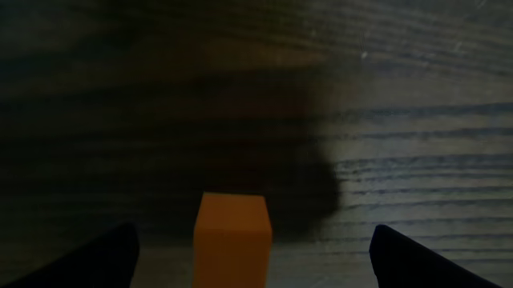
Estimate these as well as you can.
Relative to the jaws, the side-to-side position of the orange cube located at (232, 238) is 0.6 cm left.
